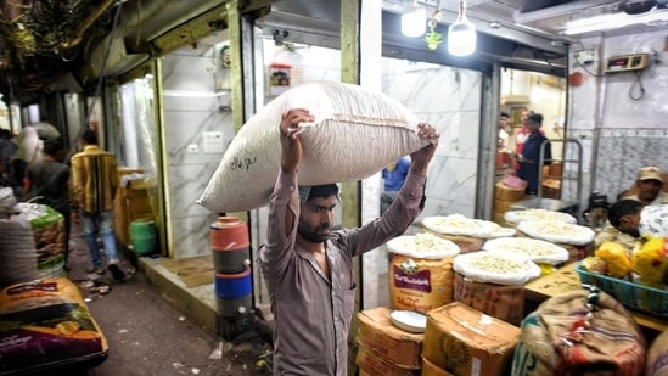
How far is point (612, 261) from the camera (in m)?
1.73
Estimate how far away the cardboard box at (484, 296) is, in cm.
217.0
